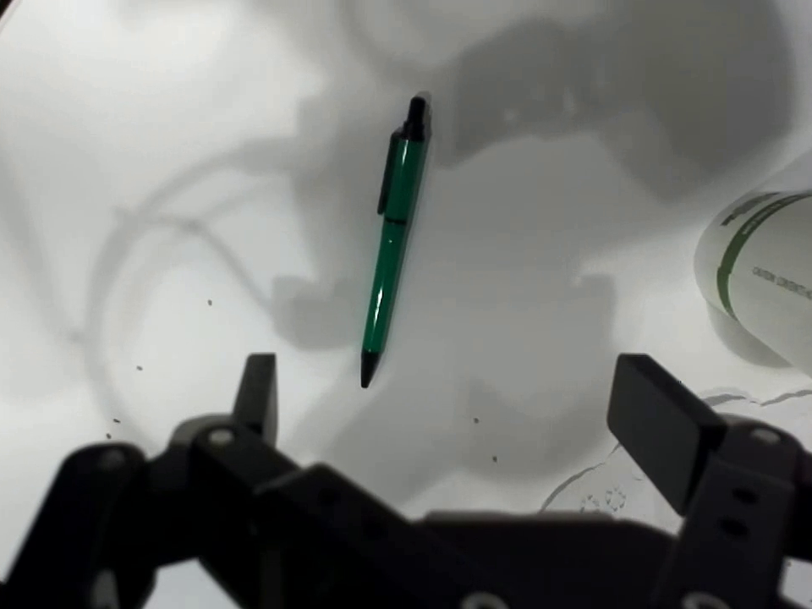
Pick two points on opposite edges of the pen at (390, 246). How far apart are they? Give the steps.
True size: about 13.8 cm
Edges: (366, 387), (417, 95)
Size in pixels = sqrt((417 - 366)^2 + (387 - 95)^2) = 296 px
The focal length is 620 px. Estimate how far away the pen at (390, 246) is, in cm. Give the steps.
Depth = focal length * true size / size in pixels = 620 * 13.8 / 296 = 28.9 cm
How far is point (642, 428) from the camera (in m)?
0.144
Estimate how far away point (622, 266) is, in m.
0.308
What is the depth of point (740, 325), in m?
0.321
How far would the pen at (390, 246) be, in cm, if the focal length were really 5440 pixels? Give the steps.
Depth = focal length * true size / size in pixels = 5440 * 13.8 / 296 = 253.6 cm
